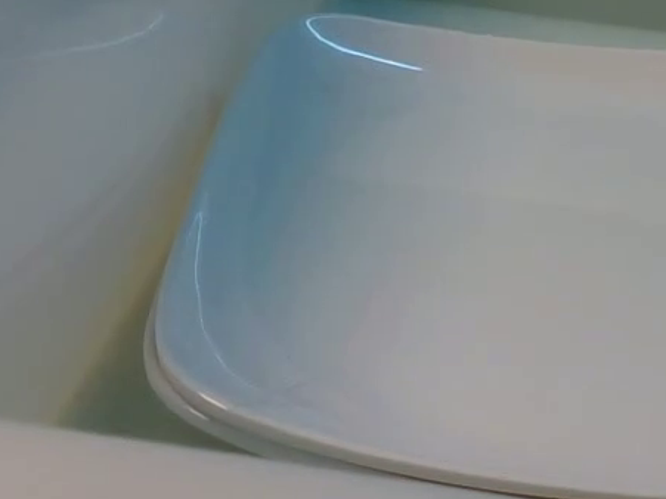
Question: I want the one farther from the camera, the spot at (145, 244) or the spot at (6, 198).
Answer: The spot at (145, 244) is further.

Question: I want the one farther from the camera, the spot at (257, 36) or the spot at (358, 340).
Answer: The spot at (257, 36) is further.

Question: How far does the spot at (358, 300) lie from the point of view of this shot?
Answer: Its depth is about 373mm.

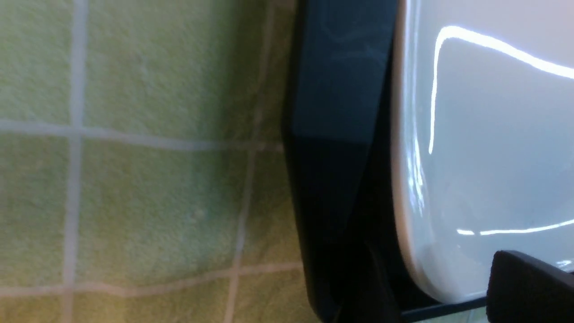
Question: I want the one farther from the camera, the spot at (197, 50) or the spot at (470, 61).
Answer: The spot at (470, 61) is further.

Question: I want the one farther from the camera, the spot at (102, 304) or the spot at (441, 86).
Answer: The spot at (441, 86) is further.

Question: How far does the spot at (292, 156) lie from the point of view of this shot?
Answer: Its depth is about 95mm.

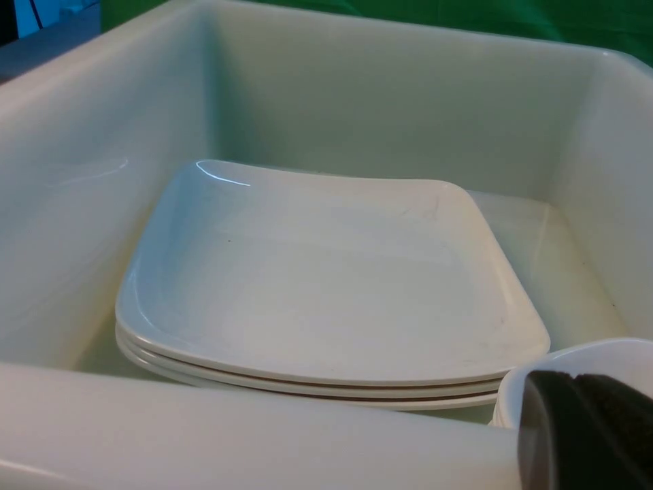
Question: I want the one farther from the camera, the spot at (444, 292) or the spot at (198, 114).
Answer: The spot at (198, 114) is further.

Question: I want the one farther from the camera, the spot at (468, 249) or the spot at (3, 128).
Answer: The spot at (468, 249) is further.

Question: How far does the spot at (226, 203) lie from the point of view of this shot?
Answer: Its depth is about 475mm.

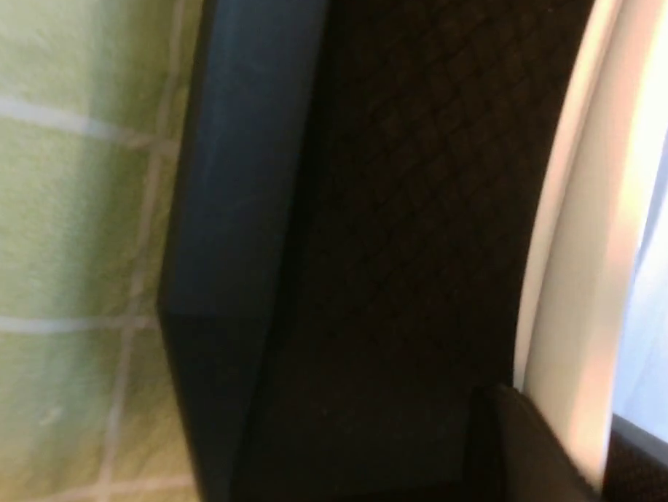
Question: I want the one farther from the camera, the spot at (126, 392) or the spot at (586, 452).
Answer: The spot at (126, 392) is further.

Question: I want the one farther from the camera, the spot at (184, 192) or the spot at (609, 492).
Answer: The spot at (184, 192) is further.

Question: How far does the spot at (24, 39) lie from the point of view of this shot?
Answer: Its depth is about 117mm.

